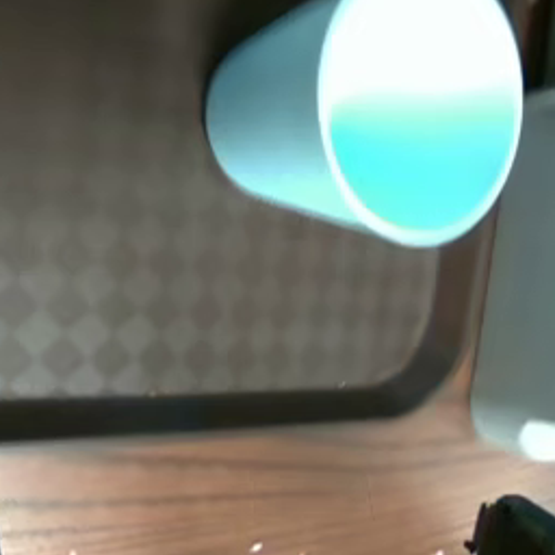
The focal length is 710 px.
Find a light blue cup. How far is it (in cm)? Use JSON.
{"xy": [365, 100], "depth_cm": 25.2}
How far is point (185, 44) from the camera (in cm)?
24.5
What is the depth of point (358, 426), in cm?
30.1
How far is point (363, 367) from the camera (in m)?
0.308
